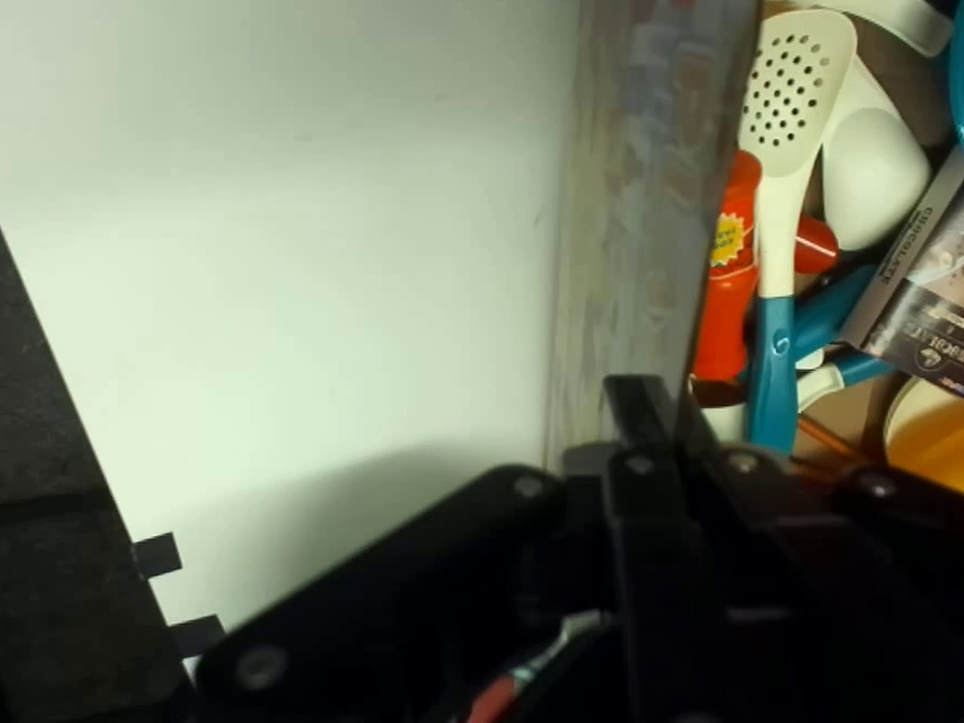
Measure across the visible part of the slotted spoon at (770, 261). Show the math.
True size ≈ 13.4 cm
Edge pixels: (748, 401), (810, 10)
Size in pixels = √((810 − 748)² + (401 − 10)²) = 396 px
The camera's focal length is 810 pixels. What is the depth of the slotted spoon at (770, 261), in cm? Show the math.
Distance from the camera = focal length × true size / size in pixels = 810 × 13.4 / 396 = 27.4 cm
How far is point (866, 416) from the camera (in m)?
0.311
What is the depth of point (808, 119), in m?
0.271
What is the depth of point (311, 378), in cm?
33.1
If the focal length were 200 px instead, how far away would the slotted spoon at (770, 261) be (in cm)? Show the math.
Distance from the camera = focal length × true size / size in pixels = 200 × 13.4 / 396 = 6.8 cm
